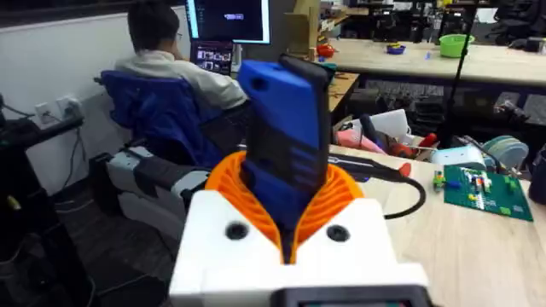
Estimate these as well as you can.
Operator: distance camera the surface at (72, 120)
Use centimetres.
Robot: Estimated at 111.3 cm.
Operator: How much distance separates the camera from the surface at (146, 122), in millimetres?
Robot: Close to 1590 mm.
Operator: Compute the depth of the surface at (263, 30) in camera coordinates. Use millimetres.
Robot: Close to 1830 mm.
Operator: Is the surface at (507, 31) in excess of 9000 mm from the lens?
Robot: No
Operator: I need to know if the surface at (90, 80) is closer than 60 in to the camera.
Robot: No
